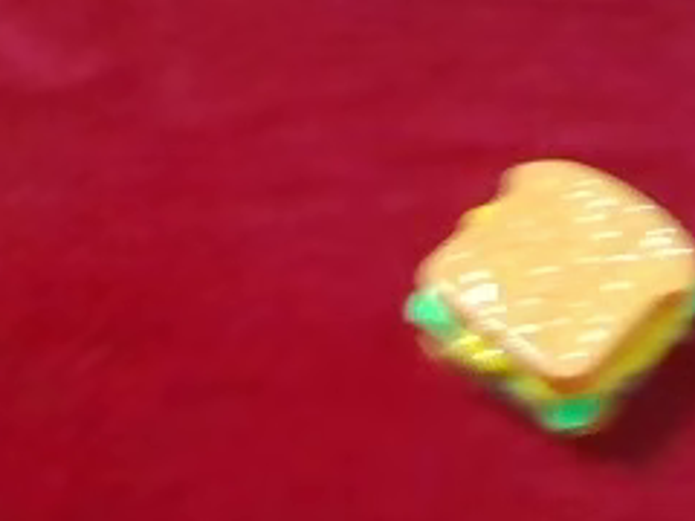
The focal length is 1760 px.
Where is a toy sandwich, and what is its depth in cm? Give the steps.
Position in the image: (563, 287)
Opposite edges: (482, 377), (648, 198)
Apparent size = √((648 - 482)² + (377 - 198)²) = 244 px
True size ≈ 5.8 cm
Distance = focal length × true size / apparent size = 1760 × 5.8 / 244 = 41.8 cm
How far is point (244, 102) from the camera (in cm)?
48.0
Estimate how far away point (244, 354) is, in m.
0.434
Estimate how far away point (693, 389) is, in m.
0.420
